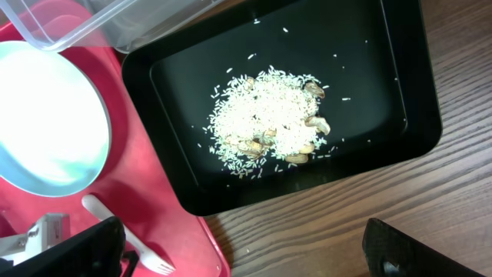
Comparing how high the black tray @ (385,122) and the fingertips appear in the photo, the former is higher.
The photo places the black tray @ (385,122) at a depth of 265 mm.
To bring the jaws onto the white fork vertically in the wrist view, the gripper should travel 223 mm down.
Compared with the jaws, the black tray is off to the right.
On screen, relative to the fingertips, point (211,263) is lower.
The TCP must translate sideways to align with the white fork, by 128 mm to the left.
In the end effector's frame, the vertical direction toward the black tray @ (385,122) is down.
